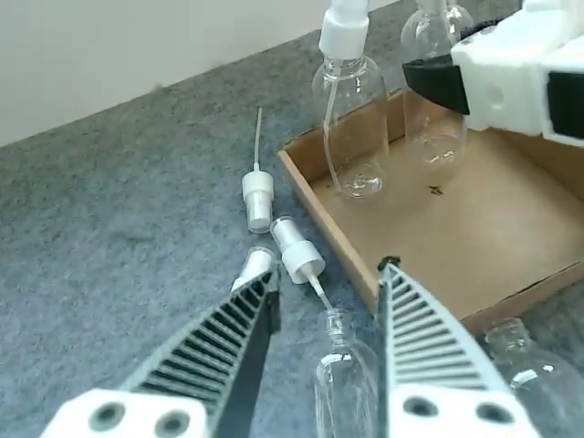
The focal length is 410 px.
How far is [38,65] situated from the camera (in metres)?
0.38

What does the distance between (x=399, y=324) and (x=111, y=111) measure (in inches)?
15.76

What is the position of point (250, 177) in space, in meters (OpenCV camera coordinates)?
(-0.029, -0.029, 0.294)

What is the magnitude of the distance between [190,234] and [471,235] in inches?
7.47

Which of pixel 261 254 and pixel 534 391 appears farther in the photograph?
pixel 261 254

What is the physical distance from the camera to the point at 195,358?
91 millimetres

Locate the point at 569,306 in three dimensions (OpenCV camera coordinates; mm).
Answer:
(146, 46, 216)

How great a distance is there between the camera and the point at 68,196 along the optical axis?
356 mm

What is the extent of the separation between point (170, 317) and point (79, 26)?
278mm

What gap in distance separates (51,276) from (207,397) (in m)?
0.28

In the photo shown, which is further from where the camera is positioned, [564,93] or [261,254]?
[261,254]

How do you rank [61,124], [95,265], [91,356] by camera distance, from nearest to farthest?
[91,356]
[95,265]
[61,124]

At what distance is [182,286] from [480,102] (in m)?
0.21

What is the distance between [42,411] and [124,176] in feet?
0.62

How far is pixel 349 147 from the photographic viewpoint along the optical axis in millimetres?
254

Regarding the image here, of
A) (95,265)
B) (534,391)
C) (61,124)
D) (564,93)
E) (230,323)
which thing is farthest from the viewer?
(61,124)

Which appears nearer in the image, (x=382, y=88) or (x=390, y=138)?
(x=382, y=88)

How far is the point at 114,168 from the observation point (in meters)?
0.37

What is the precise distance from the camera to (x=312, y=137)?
277 millimetres

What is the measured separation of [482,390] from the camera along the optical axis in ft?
0.28

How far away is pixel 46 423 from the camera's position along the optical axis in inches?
9.43

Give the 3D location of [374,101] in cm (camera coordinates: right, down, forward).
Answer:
(4.7, -6.5, 23.2)

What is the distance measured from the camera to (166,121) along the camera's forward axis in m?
0.39
